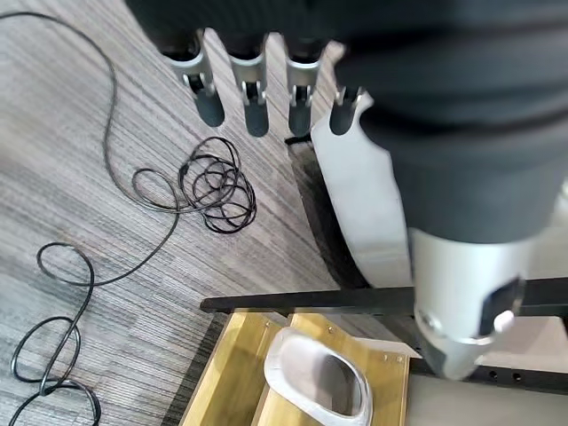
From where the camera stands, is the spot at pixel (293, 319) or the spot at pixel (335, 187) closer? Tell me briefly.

The spot at pixel (293, 319), I think.

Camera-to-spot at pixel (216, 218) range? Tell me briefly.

Approximately 72.1 centimetres.

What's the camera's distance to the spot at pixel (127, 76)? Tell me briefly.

Approximately 62.6 centimetres.

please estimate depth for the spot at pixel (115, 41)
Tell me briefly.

62.1 centimetres.

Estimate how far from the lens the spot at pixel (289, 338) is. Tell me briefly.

About 42.8 centimetres from the camera.

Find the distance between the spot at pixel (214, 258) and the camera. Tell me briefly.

Maybe 70.4 centimetres.

